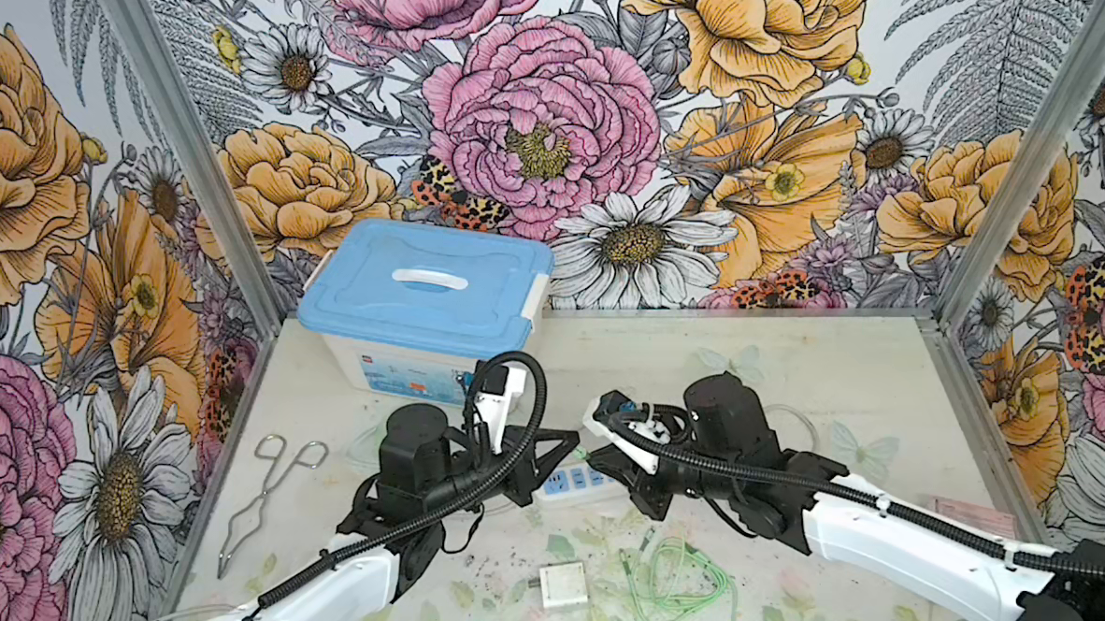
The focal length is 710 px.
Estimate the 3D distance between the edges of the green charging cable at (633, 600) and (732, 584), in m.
0.13
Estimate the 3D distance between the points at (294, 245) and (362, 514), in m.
0.68
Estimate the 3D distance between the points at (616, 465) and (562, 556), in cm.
26.1
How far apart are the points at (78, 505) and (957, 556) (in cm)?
88.4
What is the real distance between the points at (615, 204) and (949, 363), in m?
0.62
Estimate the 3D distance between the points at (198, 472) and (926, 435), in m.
1.10
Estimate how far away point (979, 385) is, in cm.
120.0
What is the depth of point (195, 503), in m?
1.05
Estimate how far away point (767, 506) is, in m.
0.63
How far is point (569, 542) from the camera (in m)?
0.97
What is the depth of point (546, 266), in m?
1.06
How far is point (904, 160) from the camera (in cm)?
105.6
